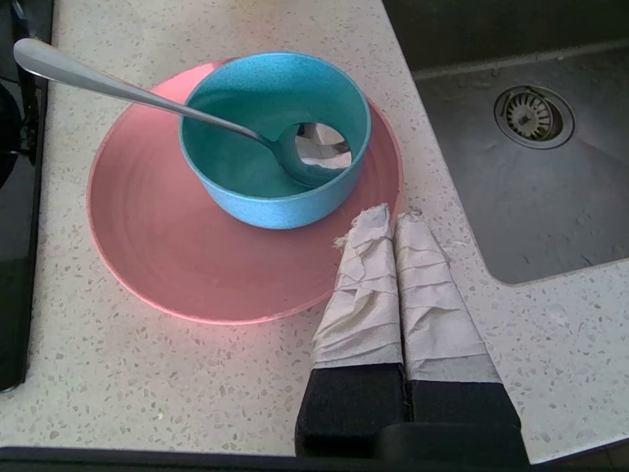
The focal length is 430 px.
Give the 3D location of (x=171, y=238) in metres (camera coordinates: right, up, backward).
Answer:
(-0.092, -0.002, -0.280)

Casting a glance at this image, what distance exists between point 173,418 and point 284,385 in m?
0.06

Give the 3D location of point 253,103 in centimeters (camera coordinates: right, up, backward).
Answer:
(-4.2, 9.2, -30.2)

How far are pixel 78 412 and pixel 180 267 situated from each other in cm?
9.8

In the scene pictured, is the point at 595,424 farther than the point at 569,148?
No

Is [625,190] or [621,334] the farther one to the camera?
[625,190]

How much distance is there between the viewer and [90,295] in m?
0.28

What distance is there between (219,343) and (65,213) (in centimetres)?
14.7

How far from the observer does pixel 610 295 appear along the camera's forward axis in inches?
10.66

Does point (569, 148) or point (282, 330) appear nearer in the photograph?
point (282, 330)

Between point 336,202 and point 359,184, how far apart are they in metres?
0.04

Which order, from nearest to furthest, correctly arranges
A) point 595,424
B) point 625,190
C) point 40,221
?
point 595,424
point 40,221
point 625,190

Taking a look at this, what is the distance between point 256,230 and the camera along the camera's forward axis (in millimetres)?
285

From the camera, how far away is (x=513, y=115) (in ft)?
2.03

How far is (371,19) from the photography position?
385 mm

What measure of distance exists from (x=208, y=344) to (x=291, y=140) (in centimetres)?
13.8

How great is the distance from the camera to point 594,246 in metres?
0.51

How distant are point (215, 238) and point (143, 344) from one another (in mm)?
78

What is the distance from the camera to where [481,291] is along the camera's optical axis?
0.908ft

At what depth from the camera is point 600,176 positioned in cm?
56.0

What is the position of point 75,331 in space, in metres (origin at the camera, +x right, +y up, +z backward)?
(-0.146, -0.059, -0.269)

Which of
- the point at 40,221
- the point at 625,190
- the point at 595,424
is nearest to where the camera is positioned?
the point at 595,424

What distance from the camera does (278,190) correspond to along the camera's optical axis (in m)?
0.29
